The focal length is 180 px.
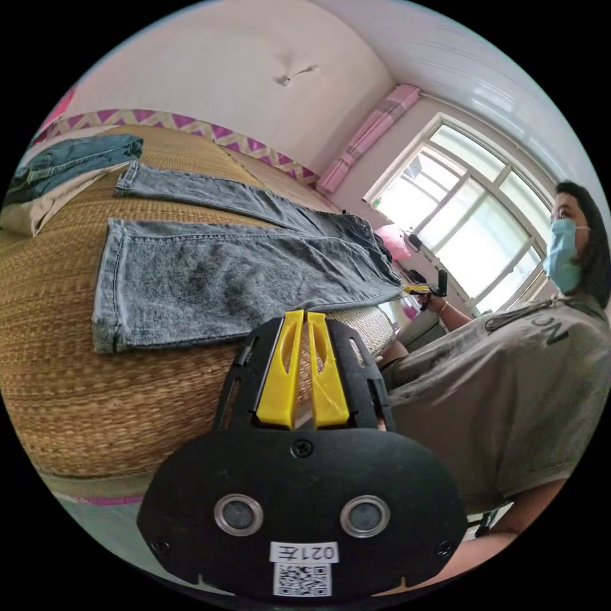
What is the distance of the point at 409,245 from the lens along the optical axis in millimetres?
2139

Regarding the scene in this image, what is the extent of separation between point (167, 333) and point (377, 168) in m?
3.151

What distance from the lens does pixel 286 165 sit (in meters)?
2.140

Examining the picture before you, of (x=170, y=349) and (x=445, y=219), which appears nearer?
(x=170, y=349)

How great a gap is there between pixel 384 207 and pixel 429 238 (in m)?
0.832

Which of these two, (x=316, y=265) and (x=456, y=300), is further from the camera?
(x=456, y=300)

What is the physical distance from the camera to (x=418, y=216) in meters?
2.066

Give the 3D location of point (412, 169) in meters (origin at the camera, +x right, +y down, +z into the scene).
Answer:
(1.602, -2.148, 1.951)

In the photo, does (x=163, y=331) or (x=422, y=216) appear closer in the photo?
(x=163, y=331)

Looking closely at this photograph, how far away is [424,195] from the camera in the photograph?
1.943m

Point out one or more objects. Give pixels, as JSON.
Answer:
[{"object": "woven straw mat", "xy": [95, 394]}, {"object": "gray shirt", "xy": [510, 394]}]

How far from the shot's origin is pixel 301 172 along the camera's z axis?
93.54 inches

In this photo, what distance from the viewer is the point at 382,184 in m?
2.186

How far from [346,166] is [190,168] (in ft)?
8.876

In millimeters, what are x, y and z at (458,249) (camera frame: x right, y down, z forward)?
(2029, -811, 1816)

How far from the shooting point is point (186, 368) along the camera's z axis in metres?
0.143

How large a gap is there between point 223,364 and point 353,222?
1177 millimetres

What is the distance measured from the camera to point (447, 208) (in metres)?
1.771
